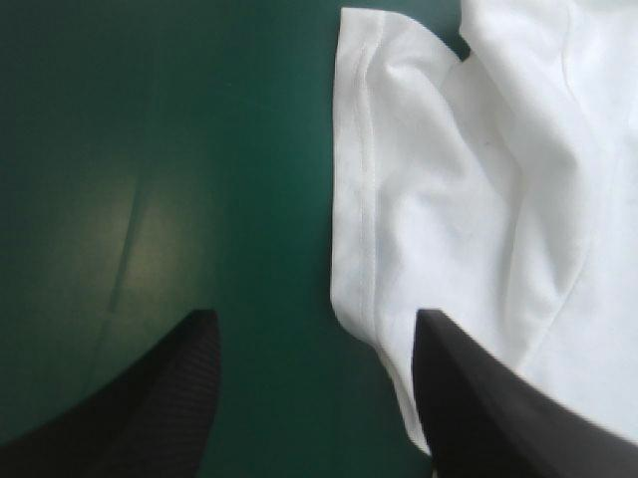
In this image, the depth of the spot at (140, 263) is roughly 25.4cm.
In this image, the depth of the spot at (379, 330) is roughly 24.4cm.
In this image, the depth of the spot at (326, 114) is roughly 24.9cm.
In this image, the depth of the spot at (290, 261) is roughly 25.0cm.
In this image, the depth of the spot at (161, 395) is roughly 8.0cm.
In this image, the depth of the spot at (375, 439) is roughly 24.9cm.
